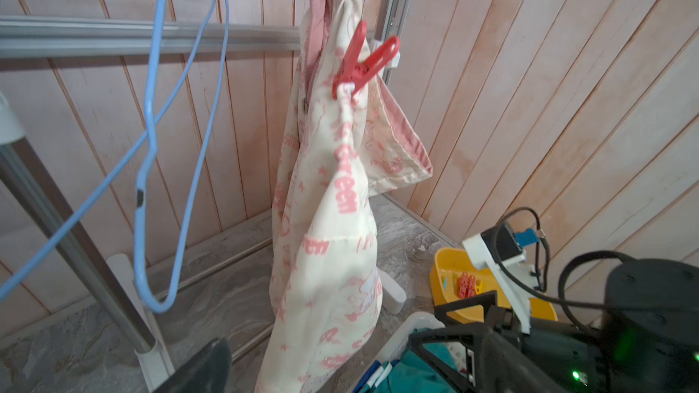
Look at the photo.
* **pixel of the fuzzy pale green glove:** Not in frame.
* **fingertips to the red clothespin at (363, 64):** 0.2 inches to the right, then 3.4 inches up, then 5.1 inches forward.
